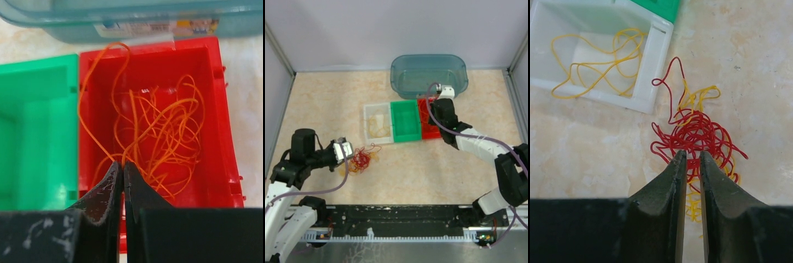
Query: Robot, how far are your fingertips from the white bin at pixel (652, 69)? Use centimeters.
Result: 18.6
